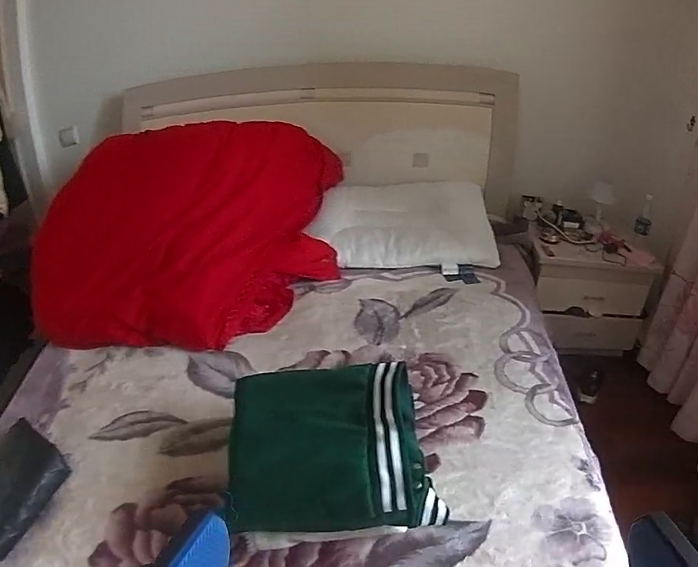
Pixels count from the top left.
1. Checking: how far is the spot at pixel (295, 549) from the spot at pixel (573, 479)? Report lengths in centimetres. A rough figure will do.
around 63 cm
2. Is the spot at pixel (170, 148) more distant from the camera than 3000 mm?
no
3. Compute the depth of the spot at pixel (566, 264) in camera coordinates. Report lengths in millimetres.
around 1661 mm
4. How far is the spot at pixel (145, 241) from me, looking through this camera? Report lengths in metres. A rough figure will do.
around 1.42 m
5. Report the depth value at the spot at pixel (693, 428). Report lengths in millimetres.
around 1433 mm
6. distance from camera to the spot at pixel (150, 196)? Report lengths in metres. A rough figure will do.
around 1.51 m
